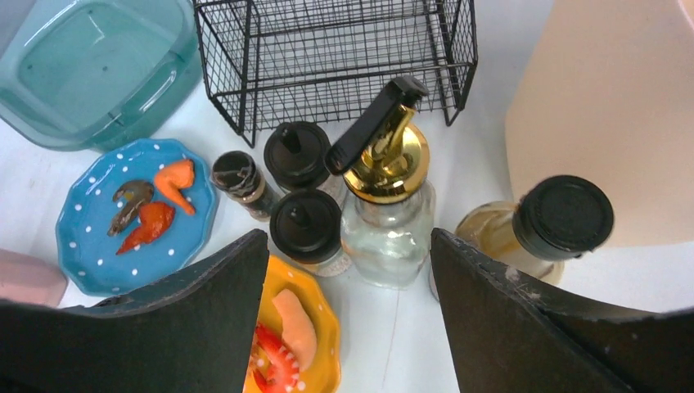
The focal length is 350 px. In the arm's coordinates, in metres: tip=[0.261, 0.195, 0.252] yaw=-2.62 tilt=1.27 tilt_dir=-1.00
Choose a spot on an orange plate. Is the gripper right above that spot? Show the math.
Orange plate: pixel (302, 280)
Where the gripper would land: (386, 299)
Gap right in the image ≈ -0.085 m
Gap up in the image ≈ 0.019 m
Image right, in the arm's axes = (cos(yaw), sin(yaw)) = (cos(-2.62), sin(-2.62)) = (-0.867, -0.498)
Image up, in the arm's axes = (-sin(yaw), cos(yaw)) = (0.498, -0.867)
Move = gap right × image right + gap up × image up = -0.085 × (-0.867, -0.498) + 0.019 × (0.498, -0.867) = (0.083, 0.026) m
New position = tip + move = (0.261, 0.195) + (0.083, 0.026) = (0.344, 0.221) m
Distance to move = √(0.083² + 0.026²) = 0.087 m
Lined up (within 0.02 m)? 0.087 ≥ 0.02, so no
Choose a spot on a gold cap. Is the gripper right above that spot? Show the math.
Gold cap: pixel (376, 155)
Where the gripper would land: (386, 299)
Gap right in the image ≈ 0.016 m, ignoring height (the point only appears left of the landing spot because of the viewpoint)
Gap up in the image ≈ 0.017 m
Image right, in the arm's axes = (cos(yaw), sin(yaw)) = (cos(-2.62), sin(-2.62)) = (-0.867, -0.498)
Image up, in the arm's axes = (-sin(yaw), cos(yaw)) = (0.498, -0.867)
Move = gap right × image right + gap up × image up = 0.016 × (-0.867, -0.498) + 0.017 × (0.498, -0.867) = (-0.005, -0.023) m
New position = tip + move = (0.261, 0.195) + (-0.005, -0.023) = (0.256, 0.172) m
Distance to move = √((-0.005)² + (-0.023)²) = 0.024 m
Lined up (within 0.02 m)? 0.024 ≥ 0.02, so no
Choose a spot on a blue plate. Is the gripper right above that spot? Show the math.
Blue plate: pixel (107, 274)
Where the gripper would land: (386, 299)
Gap right in the image ≈ -0.319 m
Gap up in the image ≈ 0.030 m
Image right, in the arm's axes = (cos(yaw), sin(yaw)) = (cos(-2.62), sin(-2.62)) = (-0.867, -0.498)
Image up, in the arm's axes = (-sin(yaw), cos(yaw)) = (0.498, -0.867)
Move = gap right × image right + gap up × image up = -0.319 × (-0.867, -0.498) + 0.030 × (0.498, -0.867) = (0.292, 0.133) m
New position = tip + move = (0.261, 0.195) + (0.292, 0.133) = (0.553, 0.328) m
Distance to move = √(0.292² + 0.133²) = 0.321 m
Lined up (within 0.02 m)? 0.321 ≥ 0.02, so no
